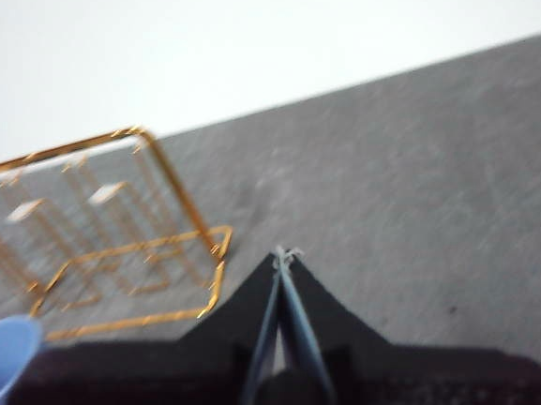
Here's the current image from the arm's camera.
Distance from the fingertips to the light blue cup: 0.284 m.
